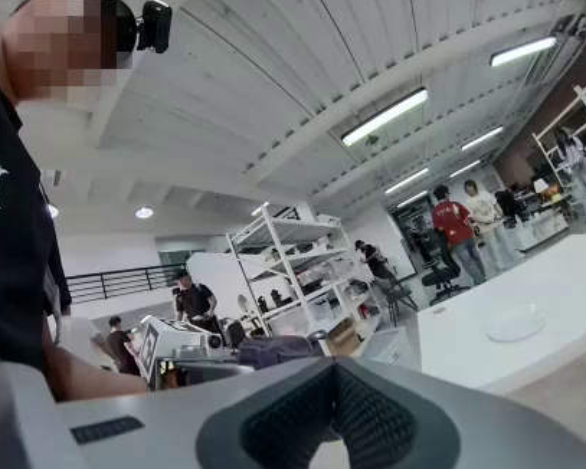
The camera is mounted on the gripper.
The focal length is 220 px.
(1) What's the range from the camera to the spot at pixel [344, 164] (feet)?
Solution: about 13.7 feet
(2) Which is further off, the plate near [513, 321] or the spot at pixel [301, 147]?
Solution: the spot at pixel [301, 147]
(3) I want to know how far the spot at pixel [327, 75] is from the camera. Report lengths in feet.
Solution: about 6.9 feet
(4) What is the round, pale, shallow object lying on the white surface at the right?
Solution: It is a plate.
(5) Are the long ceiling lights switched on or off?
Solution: The long ceiling lights are switched on.
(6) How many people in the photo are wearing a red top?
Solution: One person is wearing a red top.
